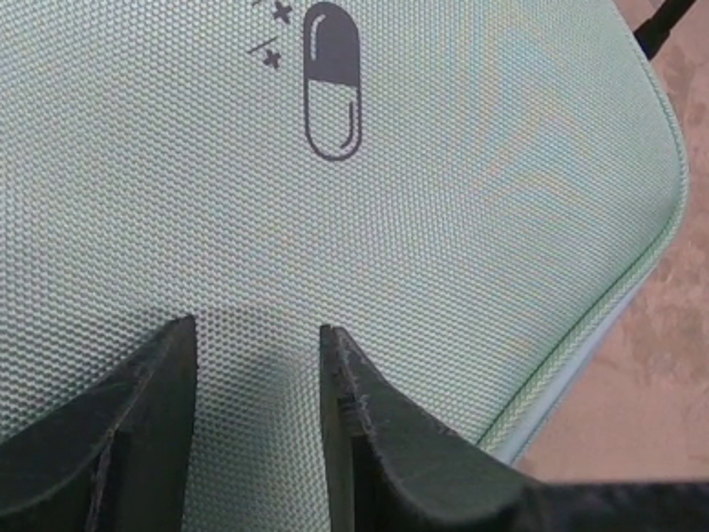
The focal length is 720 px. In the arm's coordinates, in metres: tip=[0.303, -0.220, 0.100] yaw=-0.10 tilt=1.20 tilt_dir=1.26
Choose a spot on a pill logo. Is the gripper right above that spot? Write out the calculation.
Pill logo: at (331, 74)
Spot straight below the gripper: (252, 343)
Offset right in the picture ≈ 0.017 m
Offset up in the picture ≈ 0.065 m
Picture right, in the arm's axes = (cos(yaw), sin(yaw)) = (cos(-0.10), sin(-0.10)) = (0.995, -0.100)
Picture up, in the arm's axes = (-sin(yaw), cos(yaw)) = (0.100, 0.995)
Move = offset right * picture right + offset up * picture up = 0.017 * (0.995, -0.100) + 0.065 * (0.100, 0.995) = (0.023, 0.063) m
New position = tip + move = (0.303, -0.220) + (0.023, 0.063) = (0.326, -0.157) m
Length of the move = sqrt(0.023^2 + 0.063^2) = 0.067 m
Lined up (within 0.02 m)? 0.067 >= 0.02, so no
